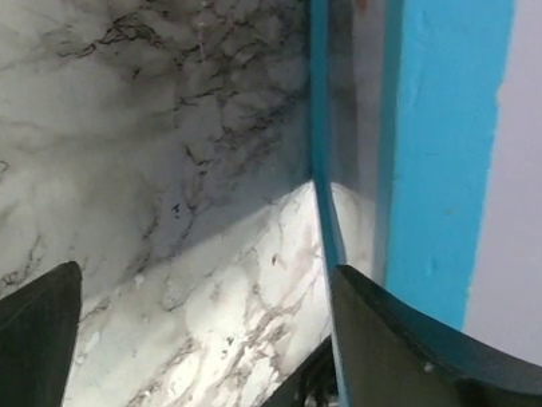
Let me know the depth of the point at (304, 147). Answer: 45.3 centimeters.
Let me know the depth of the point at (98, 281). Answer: 25.6 centimeters.
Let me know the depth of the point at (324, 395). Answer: 60.6 centimeters.
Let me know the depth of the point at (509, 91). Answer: 77.5 centimeters.
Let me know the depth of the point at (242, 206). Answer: 37.4 centimeters.
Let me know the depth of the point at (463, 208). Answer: 11.6 centimeters.
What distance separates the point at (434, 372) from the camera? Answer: 7.9 centimeters.
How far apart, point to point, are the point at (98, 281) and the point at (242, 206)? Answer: 14.0 centimeters.
